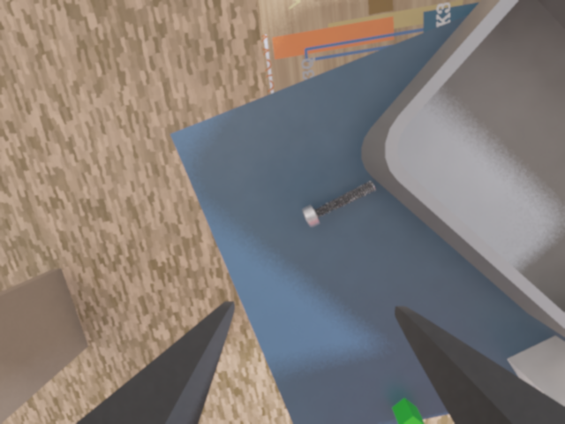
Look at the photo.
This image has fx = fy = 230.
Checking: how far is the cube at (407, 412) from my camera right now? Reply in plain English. The range from the camera to the cube at (407, 412) is 0.239m.
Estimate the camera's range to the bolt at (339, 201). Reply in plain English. The bolt at (339, 201) has a depth from the camera of 0.197m.
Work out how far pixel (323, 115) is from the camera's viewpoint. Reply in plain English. The z-distance from the camera to pixel (323, 115) is 0.196m.
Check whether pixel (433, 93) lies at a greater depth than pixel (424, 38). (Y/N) N.
